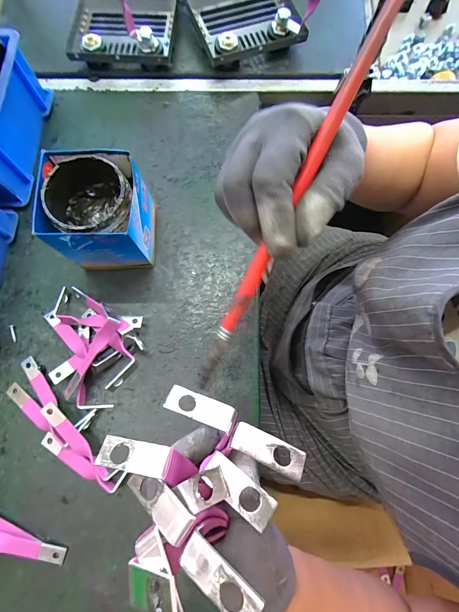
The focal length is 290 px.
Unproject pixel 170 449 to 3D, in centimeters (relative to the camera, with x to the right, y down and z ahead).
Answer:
(-3.2, 7.6, 15.7)

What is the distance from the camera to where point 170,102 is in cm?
44.0

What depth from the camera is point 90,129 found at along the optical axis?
1.354 feet

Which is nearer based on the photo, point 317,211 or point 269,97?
point 317,211

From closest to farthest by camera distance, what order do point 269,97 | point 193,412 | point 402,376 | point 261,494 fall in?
point 261,494
point 193,412
point 402,376
point 269,97

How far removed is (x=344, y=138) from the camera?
17.9cm

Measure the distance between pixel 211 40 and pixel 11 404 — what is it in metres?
0.552

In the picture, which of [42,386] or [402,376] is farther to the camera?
[42,386]

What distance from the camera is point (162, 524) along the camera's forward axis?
142 millimetres

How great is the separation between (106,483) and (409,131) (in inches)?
19.17

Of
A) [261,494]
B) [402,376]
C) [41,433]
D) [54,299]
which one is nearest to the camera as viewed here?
[261,494]

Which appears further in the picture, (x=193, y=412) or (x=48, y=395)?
(x=48, y=395)

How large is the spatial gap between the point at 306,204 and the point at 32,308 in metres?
0.355

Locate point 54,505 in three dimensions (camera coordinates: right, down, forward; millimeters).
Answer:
(-189, 214, 316)

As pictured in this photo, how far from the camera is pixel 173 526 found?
0.461ft

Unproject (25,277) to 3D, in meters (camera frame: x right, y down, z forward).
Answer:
(-0.261, -0.037, 0.376)

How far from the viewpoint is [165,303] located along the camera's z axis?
1.206 ft

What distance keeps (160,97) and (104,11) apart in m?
0.175

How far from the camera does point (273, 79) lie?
441mm

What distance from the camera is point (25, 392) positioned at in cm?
34.3

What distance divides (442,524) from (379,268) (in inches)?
7.69

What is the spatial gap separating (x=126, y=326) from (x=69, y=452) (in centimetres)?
15.0

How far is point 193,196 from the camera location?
0.407 metres
